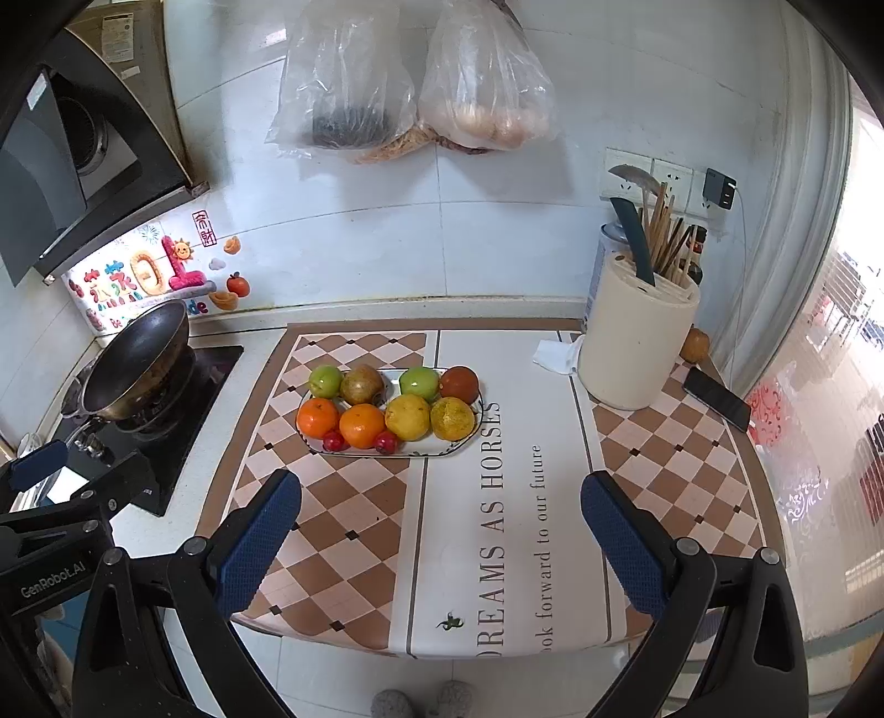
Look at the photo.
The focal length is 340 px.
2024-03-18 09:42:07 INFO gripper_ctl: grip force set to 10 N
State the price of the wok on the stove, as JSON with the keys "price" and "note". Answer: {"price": null, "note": "can't tell from the photo"}
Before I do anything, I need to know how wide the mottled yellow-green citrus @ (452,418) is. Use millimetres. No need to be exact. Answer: 59 mm.
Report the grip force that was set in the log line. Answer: 10 N
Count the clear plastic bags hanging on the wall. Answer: Two bags
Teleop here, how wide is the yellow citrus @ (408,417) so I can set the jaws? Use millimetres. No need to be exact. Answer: 58 mm.
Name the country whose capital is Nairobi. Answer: Kenya
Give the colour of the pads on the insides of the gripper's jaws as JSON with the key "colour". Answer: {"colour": "dark blue"}
